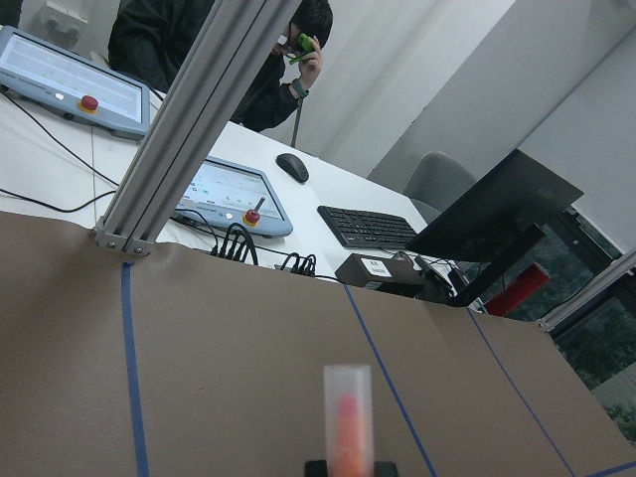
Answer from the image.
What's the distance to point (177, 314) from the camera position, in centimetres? about 55.5 cm
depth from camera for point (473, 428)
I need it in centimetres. about 76.1 cm
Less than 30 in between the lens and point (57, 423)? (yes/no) yes
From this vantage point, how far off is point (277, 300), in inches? about 27.2 in
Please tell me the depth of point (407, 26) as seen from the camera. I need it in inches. about 94.1 in
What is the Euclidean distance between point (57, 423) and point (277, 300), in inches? about 13.6 in
